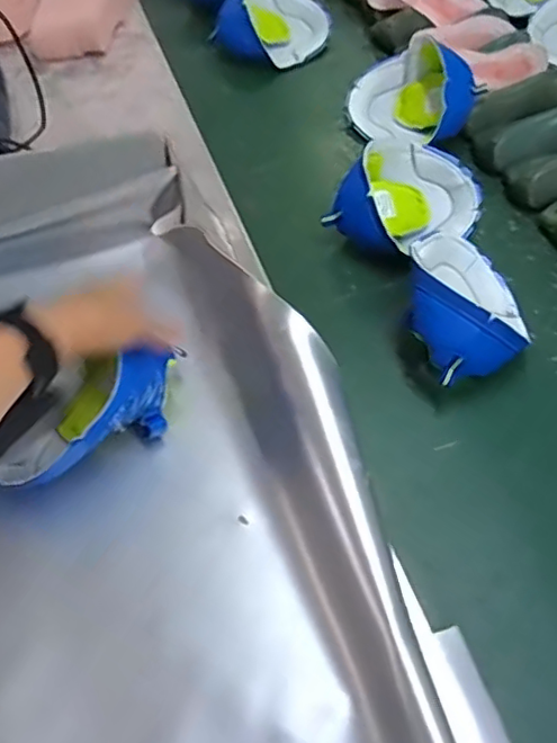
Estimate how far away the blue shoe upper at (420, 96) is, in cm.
89.2
